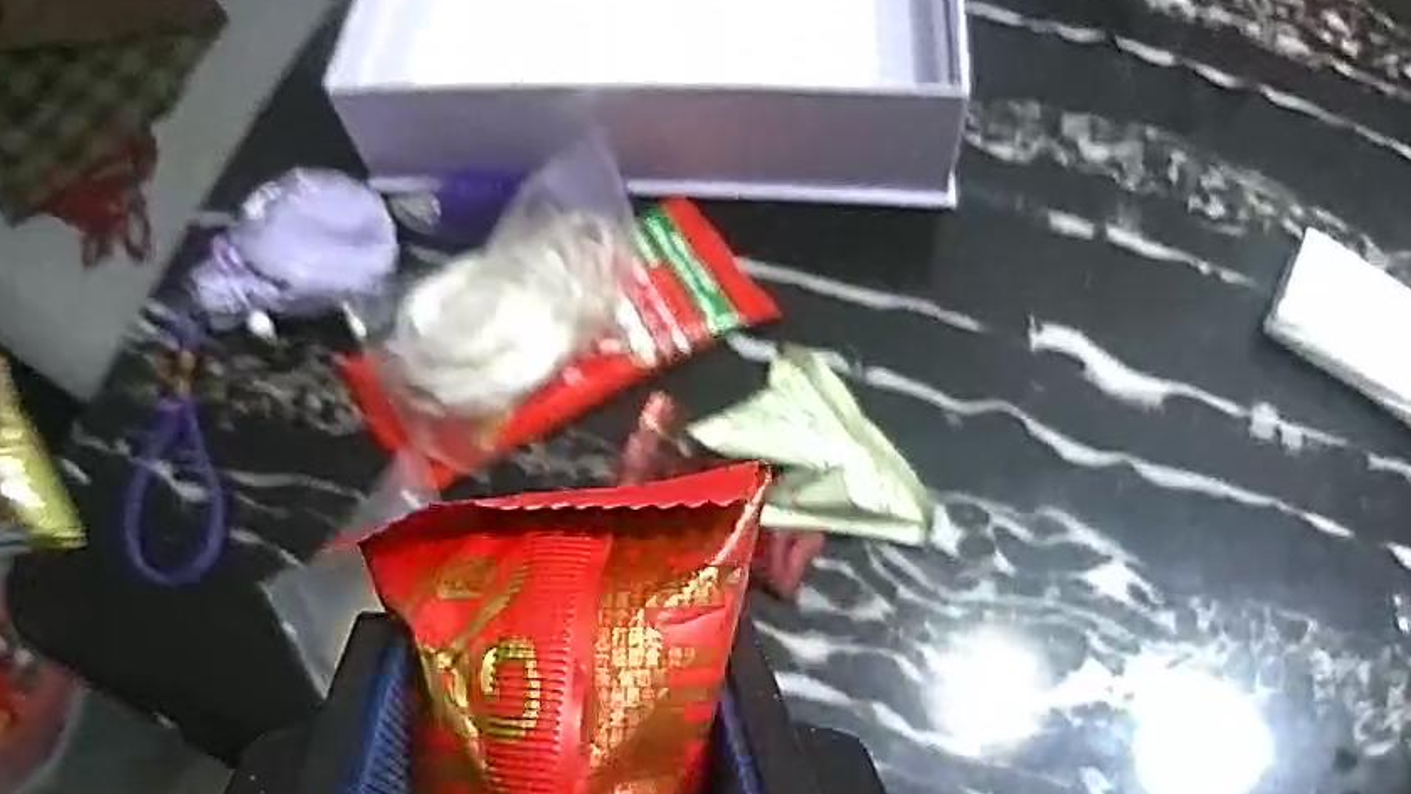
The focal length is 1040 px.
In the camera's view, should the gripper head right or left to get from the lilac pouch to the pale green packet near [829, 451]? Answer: right
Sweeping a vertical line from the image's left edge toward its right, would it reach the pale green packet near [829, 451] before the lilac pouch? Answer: no
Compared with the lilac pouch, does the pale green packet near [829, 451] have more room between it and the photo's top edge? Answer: yes
